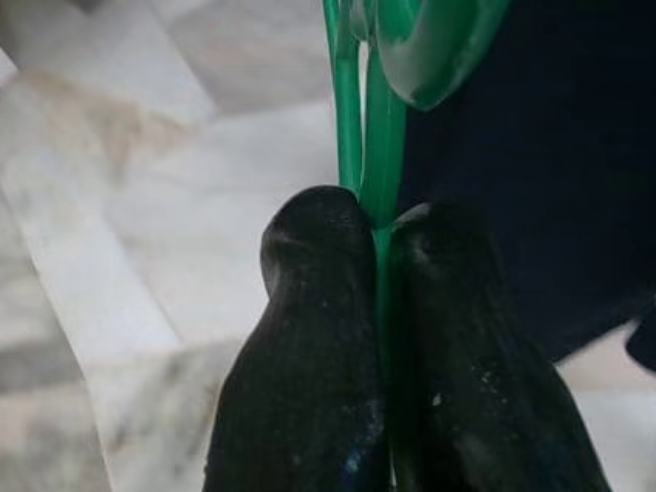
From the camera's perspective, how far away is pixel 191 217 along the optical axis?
83.7 centimetres

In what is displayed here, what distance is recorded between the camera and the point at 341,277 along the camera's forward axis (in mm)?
73

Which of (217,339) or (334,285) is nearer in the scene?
(334,285)

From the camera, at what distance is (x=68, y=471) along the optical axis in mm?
736

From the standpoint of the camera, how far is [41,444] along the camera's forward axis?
2.459ft

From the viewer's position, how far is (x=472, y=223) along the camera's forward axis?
84 mm

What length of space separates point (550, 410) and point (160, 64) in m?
0.944

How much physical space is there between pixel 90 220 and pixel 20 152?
0.158 meters

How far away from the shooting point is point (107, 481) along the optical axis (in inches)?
28.63

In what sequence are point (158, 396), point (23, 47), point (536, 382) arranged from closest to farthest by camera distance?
1. point (536, 382)
2. point (158, 396)
3. point (23, 47)

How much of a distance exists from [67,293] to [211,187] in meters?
0.230

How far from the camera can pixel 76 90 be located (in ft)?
2.993

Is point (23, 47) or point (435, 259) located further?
point (23, 47)

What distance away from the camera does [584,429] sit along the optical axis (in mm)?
61

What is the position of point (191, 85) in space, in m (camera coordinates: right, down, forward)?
(-0.200, -0.233, 0.903)

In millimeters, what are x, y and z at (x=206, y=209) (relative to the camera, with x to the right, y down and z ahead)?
(-163, -49, 840)

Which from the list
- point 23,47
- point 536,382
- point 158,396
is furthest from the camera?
point 23,47

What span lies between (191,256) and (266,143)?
0.615ft

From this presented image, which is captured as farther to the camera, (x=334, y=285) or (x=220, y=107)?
(x=220, y=107)

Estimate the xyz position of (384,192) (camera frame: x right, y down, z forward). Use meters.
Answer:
(0.009, -0.008, 0.095)

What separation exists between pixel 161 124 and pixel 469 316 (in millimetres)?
875

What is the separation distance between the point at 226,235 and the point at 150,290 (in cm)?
11.8

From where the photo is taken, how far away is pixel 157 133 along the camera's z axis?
2.892ft
